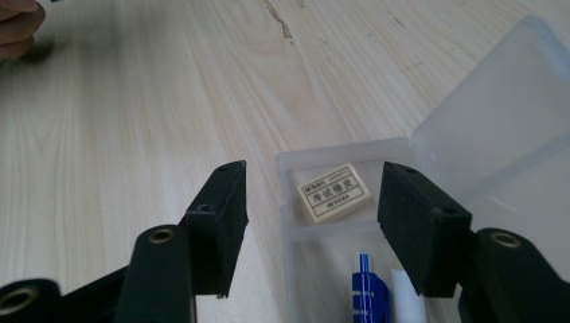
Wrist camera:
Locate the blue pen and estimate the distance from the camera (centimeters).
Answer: (366, 288), 13 cm
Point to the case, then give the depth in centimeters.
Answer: (289, 162), 17 cm
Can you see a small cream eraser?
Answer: yes
